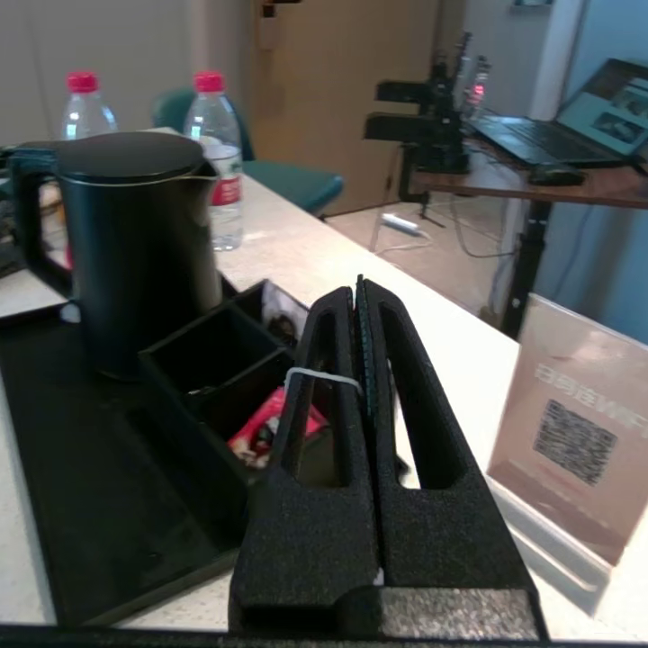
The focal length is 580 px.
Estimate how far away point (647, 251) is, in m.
1.39
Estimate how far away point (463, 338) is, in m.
0.58
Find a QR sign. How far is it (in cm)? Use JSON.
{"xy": [571, 442], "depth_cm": 35.0}
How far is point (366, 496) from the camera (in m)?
0.08
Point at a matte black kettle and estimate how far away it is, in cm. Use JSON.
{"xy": [136, 176], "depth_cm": 43.0}
